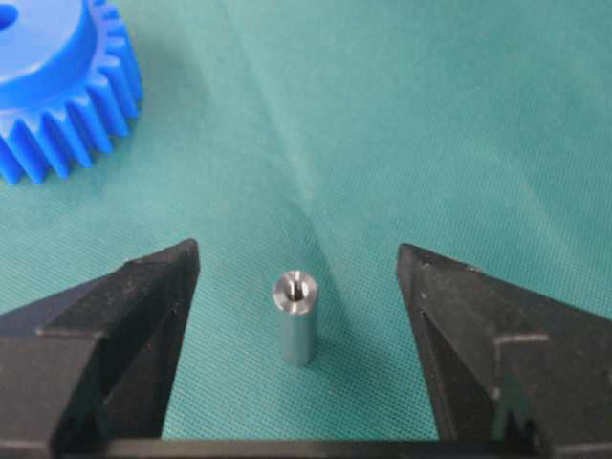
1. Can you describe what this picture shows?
Two dark gripper fingers are open around a small silvery peg standing on a green surface, with part of a blue gear at the upper left.
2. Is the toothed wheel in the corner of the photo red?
No, the toothed wheel is blue.
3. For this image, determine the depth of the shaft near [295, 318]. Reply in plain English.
Somewhere near 6.5 inches.
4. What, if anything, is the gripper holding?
The gripper isn't holding anything; its jaws are open on either side of a small upright metal peg.
